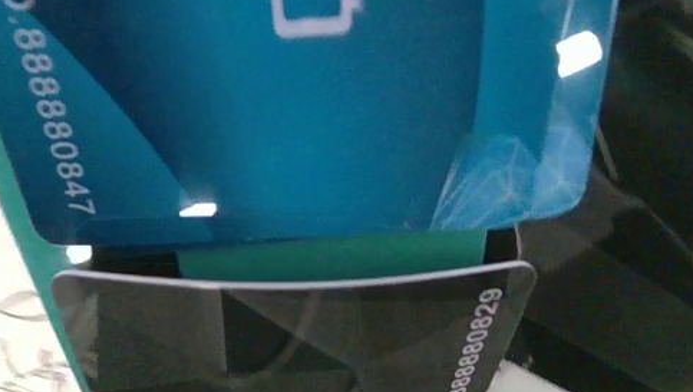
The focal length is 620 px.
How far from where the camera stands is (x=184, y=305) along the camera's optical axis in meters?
0.064

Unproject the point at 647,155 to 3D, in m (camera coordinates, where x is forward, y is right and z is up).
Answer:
(0.069, 0.032, 0.004)

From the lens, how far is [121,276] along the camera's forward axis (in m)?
0.062

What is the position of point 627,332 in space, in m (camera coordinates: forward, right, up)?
(0.083, 0.036, -0.018)

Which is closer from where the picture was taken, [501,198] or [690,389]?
[501,198]

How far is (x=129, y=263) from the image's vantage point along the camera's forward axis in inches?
2.45

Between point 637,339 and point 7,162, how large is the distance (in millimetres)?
79

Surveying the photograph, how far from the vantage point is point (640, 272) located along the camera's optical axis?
0.078 meters

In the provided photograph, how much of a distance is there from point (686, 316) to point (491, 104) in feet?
0.151

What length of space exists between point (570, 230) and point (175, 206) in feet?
0.147

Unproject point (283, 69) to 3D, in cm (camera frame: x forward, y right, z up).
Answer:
(5.4, -0.6, 1.1)

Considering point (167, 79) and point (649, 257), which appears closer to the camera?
point (167, 79)

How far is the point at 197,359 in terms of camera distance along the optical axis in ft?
0.225

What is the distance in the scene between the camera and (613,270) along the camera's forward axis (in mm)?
77

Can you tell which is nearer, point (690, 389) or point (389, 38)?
point (389, 38)

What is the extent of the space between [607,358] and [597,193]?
28 mm

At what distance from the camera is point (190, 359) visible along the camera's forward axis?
0.225ft

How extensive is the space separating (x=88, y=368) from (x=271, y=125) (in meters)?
0.039

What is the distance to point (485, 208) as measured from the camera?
62 mm

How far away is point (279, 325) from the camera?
0.219 ft

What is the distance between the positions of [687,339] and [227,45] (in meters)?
0.071
